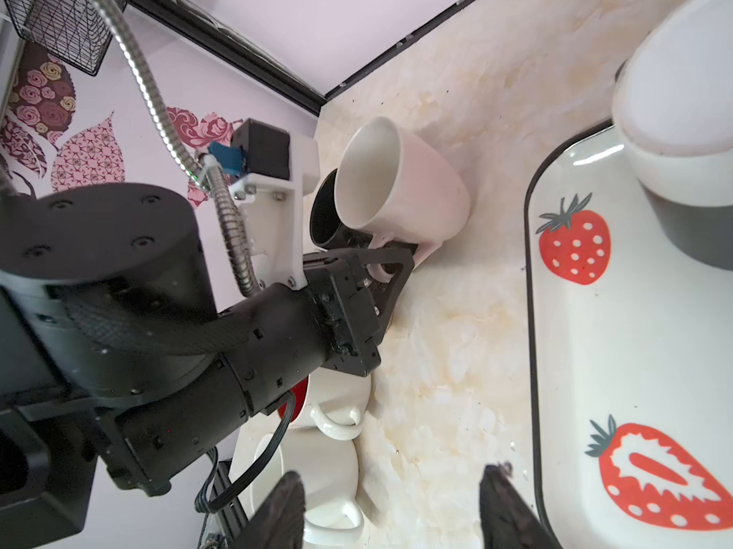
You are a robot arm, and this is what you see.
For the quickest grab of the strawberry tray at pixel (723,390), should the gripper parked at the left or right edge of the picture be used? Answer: right
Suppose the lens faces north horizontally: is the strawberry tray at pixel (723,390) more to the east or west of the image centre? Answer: east
